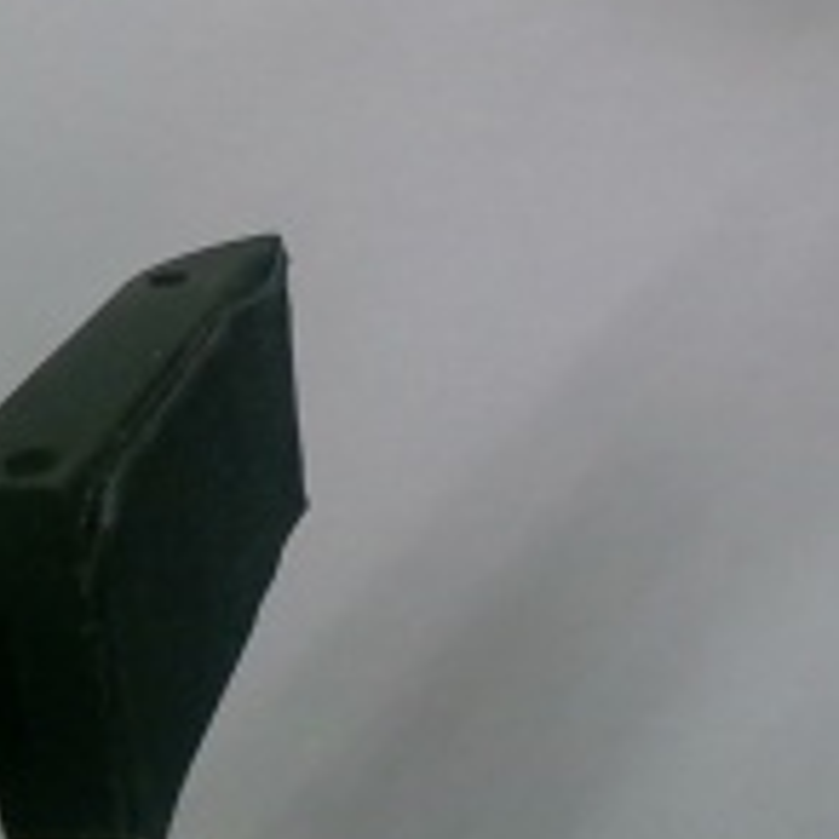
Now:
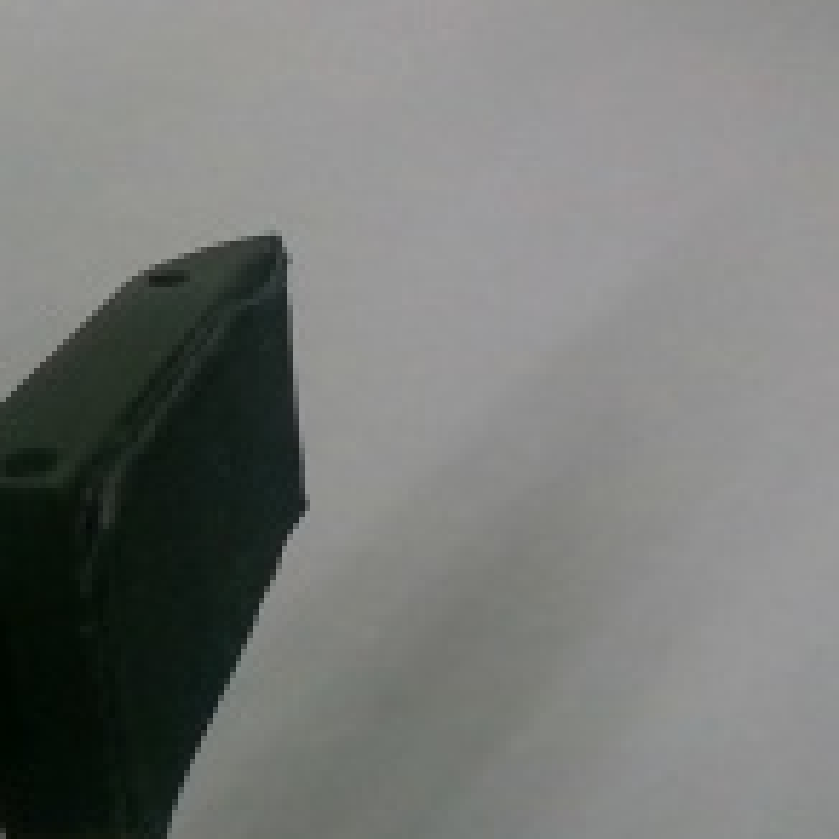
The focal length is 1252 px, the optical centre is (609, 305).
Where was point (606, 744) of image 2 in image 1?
[553, 831]
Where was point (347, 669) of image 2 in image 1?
[288, 769]
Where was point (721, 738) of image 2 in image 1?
[670, 818]
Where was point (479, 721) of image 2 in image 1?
[423, 815]
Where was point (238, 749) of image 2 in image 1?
out of view
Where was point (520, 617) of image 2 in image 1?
[462, 705]
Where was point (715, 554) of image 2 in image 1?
[661, 627]
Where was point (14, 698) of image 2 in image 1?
on the gripper
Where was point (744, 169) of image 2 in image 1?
[684, 223]
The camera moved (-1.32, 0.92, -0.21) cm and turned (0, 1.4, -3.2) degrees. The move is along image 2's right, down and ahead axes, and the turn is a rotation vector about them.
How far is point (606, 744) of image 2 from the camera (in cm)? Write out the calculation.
In image 1: (553, 831)
Lens distortion: small
Corrected for the turn = (553, 831) rotated by (0, -1.4, 3.2) degrees = (493, 827)
Shift in x = 493 − 606 = -113 px
Pixels from centre = 493 − 609 = -116 px
Depth = (focal length × move right − pixels from centre × move ahead) / shift = (1252 × (-1.32) − (-116) × (-0.21)) / (-113) = (-1652.64 − 24.36) / (-113) = -1677 / (-113) = 14.8 cm
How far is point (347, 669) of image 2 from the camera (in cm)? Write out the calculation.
In image 1: (288, 769)
Lens distortion: small
Corrected for the turn = (288, 769) rotated by (0, -1.4, 3.2) degrees = (230, 753)
Shift in x = 230 − 347 = -117 px
Pixels from centre = 230 − 609 = -379 px
Depth = (focal length × move right − pixels from centre × move ahead) / shift = (1252 × (-1.32) − (-379) × (-0.21)) / (-117) = (-1652.64 − 79.59) / (-117) = -1732.23 / (-117) = 14.8 cm
